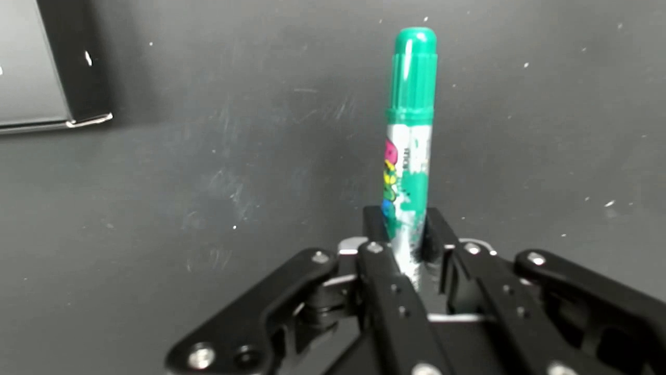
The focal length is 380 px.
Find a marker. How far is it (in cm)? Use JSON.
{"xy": [410, 112], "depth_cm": 14.2}
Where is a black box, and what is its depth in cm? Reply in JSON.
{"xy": [54, 85], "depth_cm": 16.7}
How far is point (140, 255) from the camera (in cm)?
23.5
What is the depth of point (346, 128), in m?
0.206
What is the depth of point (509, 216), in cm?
22.3
